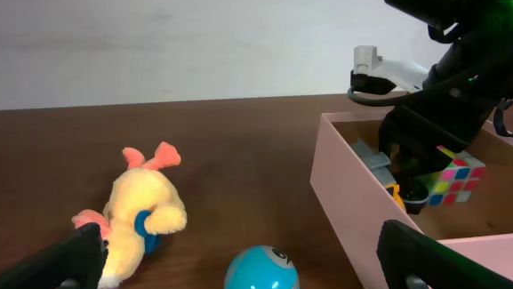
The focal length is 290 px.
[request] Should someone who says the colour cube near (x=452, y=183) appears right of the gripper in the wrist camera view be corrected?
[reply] no
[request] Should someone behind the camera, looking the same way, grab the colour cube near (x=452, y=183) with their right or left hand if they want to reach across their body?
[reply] left
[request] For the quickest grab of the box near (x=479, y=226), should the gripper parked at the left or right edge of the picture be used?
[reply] right
